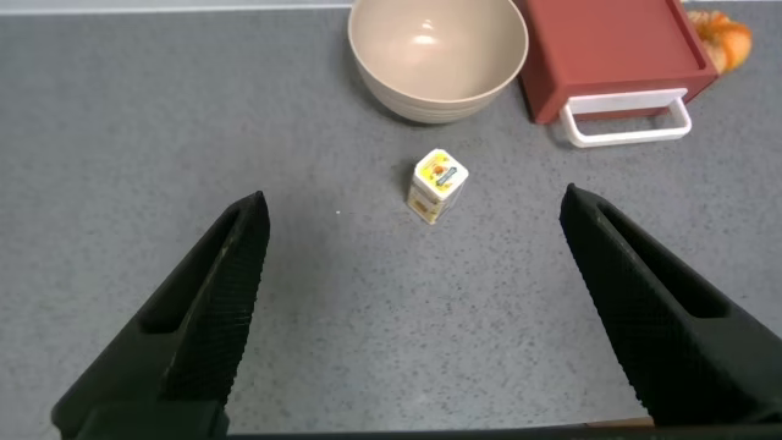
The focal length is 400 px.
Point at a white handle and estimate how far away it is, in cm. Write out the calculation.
Position in the image: (655, 98)
Edges: (623, 93), (627, 143)
Size in the image = √((627 − 623)² + (143 − 93)²) = 50 px
True size ≈ 6.1 cm
Distance from the camera = focal length × true size ÷ size in the image = 400 × 6.1 ÷ 50 = 48.8 cm
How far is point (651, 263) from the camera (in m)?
0.085
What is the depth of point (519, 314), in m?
0.418
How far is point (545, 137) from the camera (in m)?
0.501
